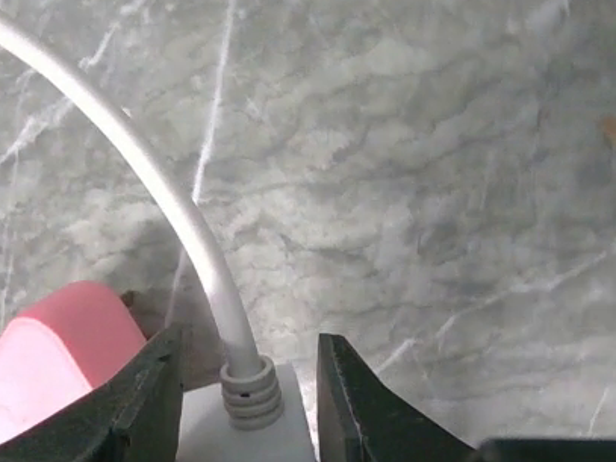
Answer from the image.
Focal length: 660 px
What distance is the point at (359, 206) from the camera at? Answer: The depth is 20.5 centimetres.
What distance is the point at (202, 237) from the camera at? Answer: The depth is 14.0 centimetres.
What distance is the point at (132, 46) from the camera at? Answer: The depth is 22.7 centimetres.
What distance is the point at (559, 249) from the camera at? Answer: The depth is 18.7 centimetres.
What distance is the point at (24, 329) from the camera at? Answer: The depth is 19.3 centimetres.
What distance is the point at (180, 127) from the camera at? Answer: The depth is 22.4 centimetres.
